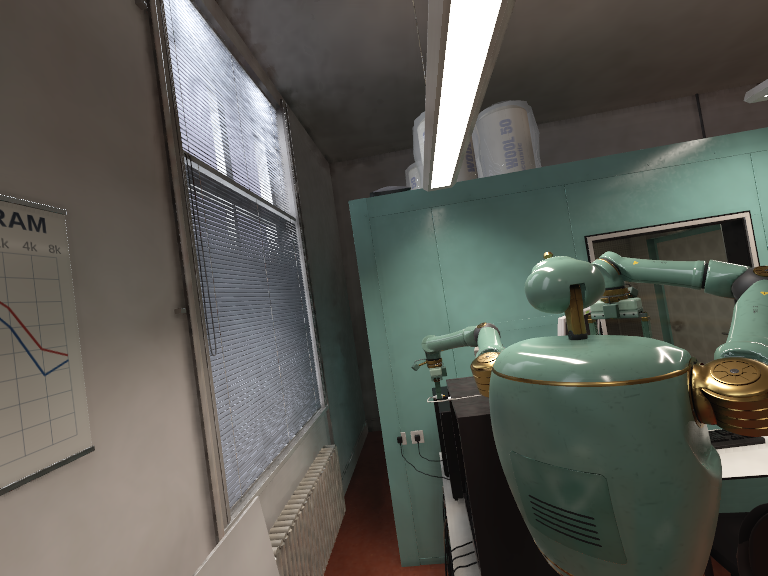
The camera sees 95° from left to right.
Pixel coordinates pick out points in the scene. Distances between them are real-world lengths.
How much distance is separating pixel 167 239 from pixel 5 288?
0.640 metres

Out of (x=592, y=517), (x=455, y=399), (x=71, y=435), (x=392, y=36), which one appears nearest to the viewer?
(x=592, y=517)

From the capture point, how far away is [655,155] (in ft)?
7.377

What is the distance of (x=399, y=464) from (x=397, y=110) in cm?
349.9

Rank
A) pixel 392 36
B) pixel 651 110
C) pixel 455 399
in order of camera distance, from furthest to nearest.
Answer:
1. pixel 651 110
2. pixel 392 36
3. pixel 455 399

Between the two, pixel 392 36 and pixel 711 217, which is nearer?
pixel 711 217

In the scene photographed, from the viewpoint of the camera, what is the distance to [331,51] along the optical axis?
111.51 inches

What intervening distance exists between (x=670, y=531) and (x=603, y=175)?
2.266 m

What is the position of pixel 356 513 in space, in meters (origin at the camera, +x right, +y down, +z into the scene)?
(-0.239, 1.960, 3.044)

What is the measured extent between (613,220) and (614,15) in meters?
1.965

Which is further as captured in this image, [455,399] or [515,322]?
[515,322]

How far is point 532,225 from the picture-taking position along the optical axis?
2323 millimetres

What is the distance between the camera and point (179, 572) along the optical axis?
1271mm

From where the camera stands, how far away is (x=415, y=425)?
237.8cm

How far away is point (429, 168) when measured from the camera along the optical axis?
1803 millimetres

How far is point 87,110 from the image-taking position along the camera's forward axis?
1177 millimetres

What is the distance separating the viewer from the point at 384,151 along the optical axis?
16.074 ft

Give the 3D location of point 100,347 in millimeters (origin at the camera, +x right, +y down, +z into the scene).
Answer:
(-887, 186, 1096)

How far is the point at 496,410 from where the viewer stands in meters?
0.753

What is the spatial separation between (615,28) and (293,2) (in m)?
2.747

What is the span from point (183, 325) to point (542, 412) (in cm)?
142.4

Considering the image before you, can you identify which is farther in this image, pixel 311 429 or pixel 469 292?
pixel 311 429

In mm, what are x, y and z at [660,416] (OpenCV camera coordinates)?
(446, 207, 564)
